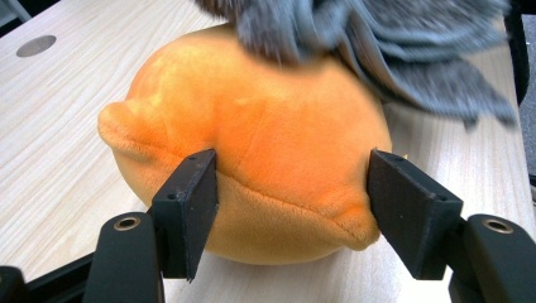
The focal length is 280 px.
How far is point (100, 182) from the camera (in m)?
0.204
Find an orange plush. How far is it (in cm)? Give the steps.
Position in the image: (288, 120)
Endpoints: (215, 253), (273, 63)
Size in the image = √((273 − 215)² + (253 − 63)²) = 199 px
Real size ≈ 7.6 cm
Depth = focal length × real size ÷ size in the image = 280 × 7.6 ÷ 199 = 10.7 cm
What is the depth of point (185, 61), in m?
0.094
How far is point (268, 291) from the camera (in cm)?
14.5
